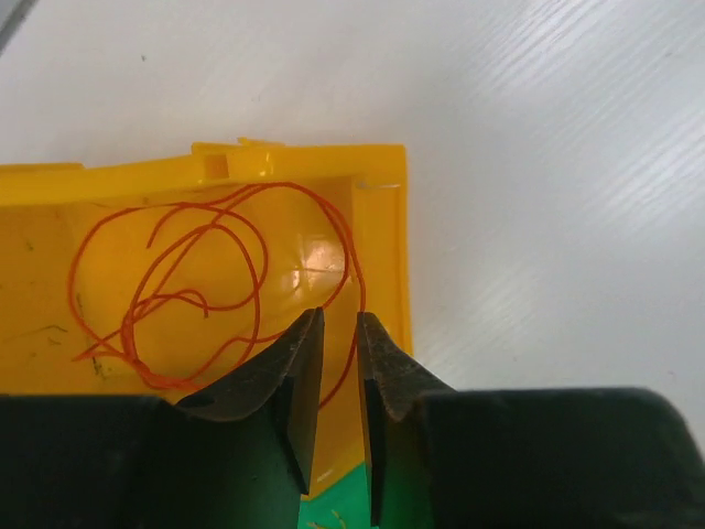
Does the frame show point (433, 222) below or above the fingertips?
above
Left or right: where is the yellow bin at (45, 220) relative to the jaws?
left
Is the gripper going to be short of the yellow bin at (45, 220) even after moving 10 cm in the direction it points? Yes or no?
no
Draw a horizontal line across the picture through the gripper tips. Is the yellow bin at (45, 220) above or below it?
above
